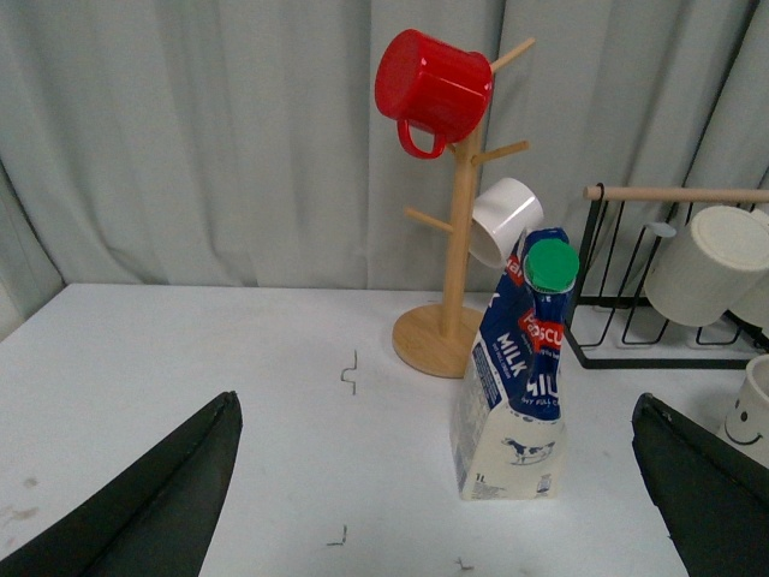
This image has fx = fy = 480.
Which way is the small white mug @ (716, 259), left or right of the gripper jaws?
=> right
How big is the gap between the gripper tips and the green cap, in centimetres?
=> roughly 20.0 cm
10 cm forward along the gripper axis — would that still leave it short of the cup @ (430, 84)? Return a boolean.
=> true
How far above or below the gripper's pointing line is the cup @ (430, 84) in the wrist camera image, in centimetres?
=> 2.8 cm up
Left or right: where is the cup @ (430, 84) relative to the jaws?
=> right
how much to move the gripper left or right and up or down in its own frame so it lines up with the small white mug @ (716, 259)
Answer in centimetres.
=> 27.9 cm right, 10.9 cm down
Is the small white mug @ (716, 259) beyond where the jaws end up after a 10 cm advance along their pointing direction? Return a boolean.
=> true
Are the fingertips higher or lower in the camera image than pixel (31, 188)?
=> lower
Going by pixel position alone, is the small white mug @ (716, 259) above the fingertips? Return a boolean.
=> true
